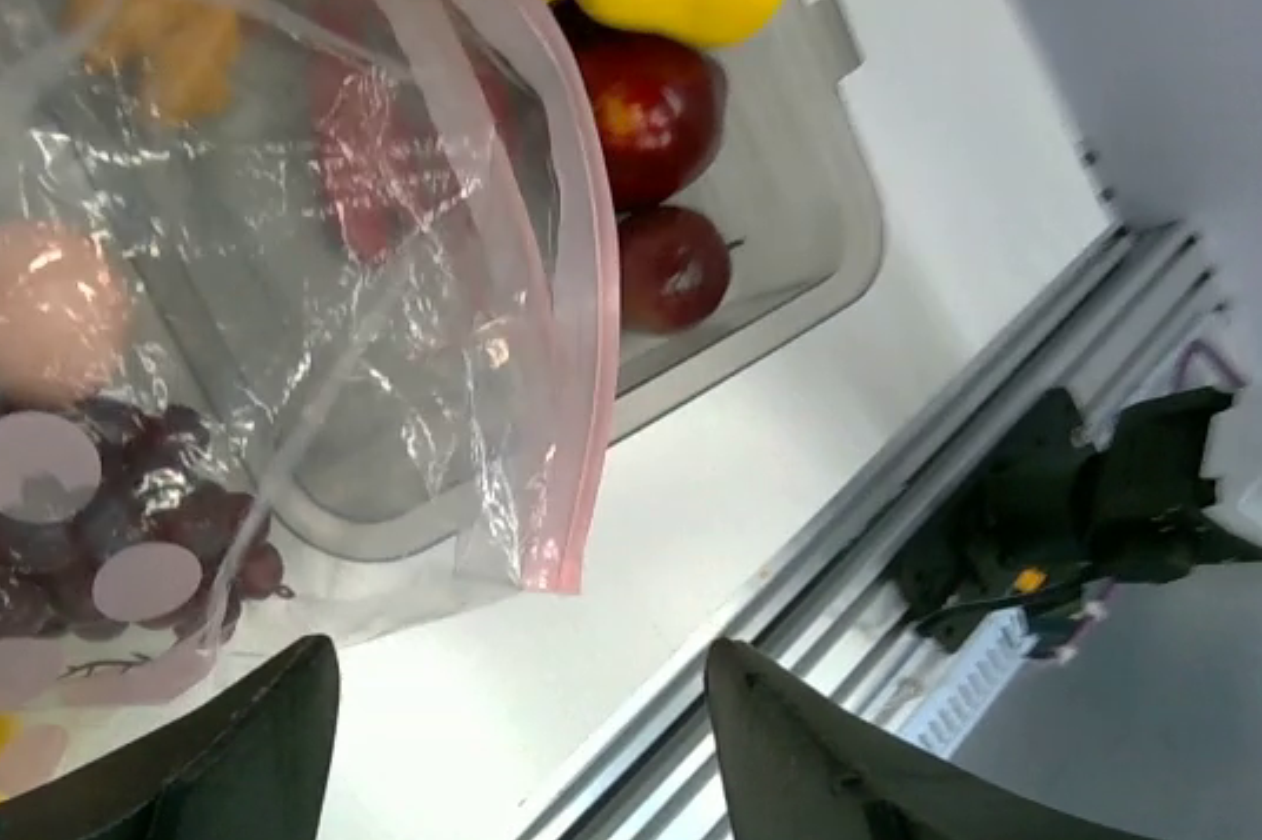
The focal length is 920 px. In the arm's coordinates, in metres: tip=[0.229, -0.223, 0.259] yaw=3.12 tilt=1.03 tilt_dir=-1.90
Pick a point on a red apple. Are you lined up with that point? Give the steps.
Red apple: pixel (655, 90)
Going straight down, the gripper lands at: (257, 638)
Offset right in the picture ≈ 0.137 m
Offset up in the picture ≈ 0.227 m
Picture right, in the arm's axes = (cos(yaw), sin(yaw)) = (cos(3.12), sin(3.12)) = (-1.000, 0.022)
Picture up, in the arm's axes = (-sin(yaw), cos(yaw)) = (-0.022, -1.000)
Move = offset right * picture right + offset up * picture up = 0.137 * (-1.000, 0.022) + 0.227 * (-0.022, -1.000) = (-0.142, -0.224) m
New position = tip + move = (0.229, -0.223) + (-0.142, -0.224) = (0.087, -0.447) m
Length of the move = sqrt((-0.142)^2 + (-0.224)^2) = 0.265 m
Lined up (within 0.02 m)? 0.265 >= 0.02, so no
